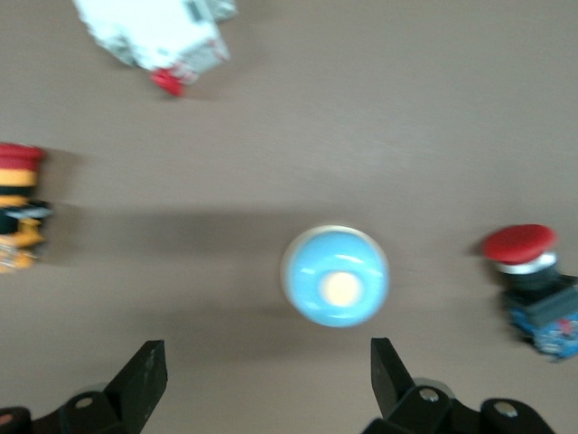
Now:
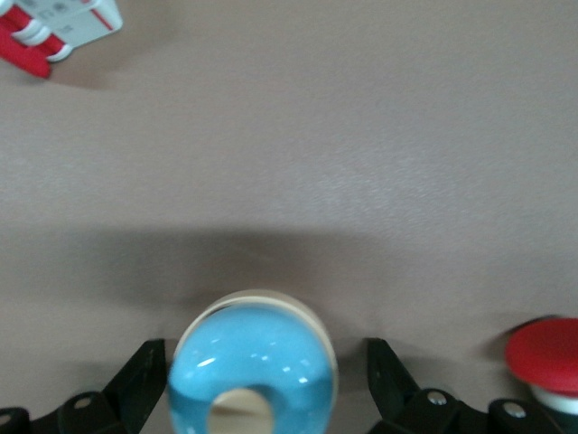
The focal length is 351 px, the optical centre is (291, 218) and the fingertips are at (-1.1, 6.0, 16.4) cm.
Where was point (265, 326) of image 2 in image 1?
[344, 240]
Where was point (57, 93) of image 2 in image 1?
[190, 106]
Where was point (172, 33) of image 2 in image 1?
[262, 59]
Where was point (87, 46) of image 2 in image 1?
[208, 73]
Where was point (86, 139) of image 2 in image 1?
[213, 136]
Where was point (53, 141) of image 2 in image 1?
[192, 140]
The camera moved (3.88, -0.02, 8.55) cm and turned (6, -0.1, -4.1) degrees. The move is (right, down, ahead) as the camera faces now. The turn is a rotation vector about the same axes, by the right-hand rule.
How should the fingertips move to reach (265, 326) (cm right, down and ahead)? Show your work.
In image 1: (344, 240)
Lens distortion: small
Without the rotation = (344, 240) rotated by (-6, 0.1, 4.1) degrees = (342, 281)
Disparity in x = 342 - 265 = 77 px
Pixels from centre = 342 - 291 = 51 px
Depth = (focal length * move right - pixels from centre * move ahead) / disparity = (351 * 3.88 - 51 * 8.55) / 77 = (1361.88 - 436.05) / 77 = 925.83 / 77 = 12.0 cm
Right of the camera = (x - centre x) * depth / focal length = (265 - 291) * 12.0 / 351 = -0.9 cm
Down from the camera = (y - centre y) * depth / focal length = (326 - 218) * 12.0 / 351 = 3.7 cm
From the fingertips = (right, down, depth) - fingertips = (-0.9, 3.7, 12.0) - (-1.1, 6.0, 16.4) = (0.2, -2.3, -4.4) cm
Between the fingers? no
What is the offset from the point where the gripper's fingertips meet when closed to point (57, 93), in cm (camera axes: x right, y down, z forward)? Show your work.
In image 1: (190, 106)
Lens distortion: small
Without the rotation = (190, 106) rotated by (-6, 0.1, 4.1) degrees = (200, 139)
Disparity in x = 200 - 57 = 143 px
Pixels from centre = 200 - 291 = -91 px
Depth = (focal length * move right - pixels from centre * move ahead) / disparity = (351 * 3.88 - (-91) * 8.55) / 143 = (1361.88 - (-778.05)) / 143 = 2139.93 / 143 = 15.0 cm
Right of the camera = (x - centre x) * depth / focal length = (57 - 291) * 15.0 / 351 = -10.0 cm
Down from the camera = (y - centre y) * depth / focal length = (93 - 218) * 15.0 / 351 = -5.3 cm
From the fingertips = (right, down, depth) - fingertips = (-10.0, -5.3, 15.0) - (-1.1, 6.0, 16.4) = (-8.9, -11.3, -1.4) cm
Between the fingers? no
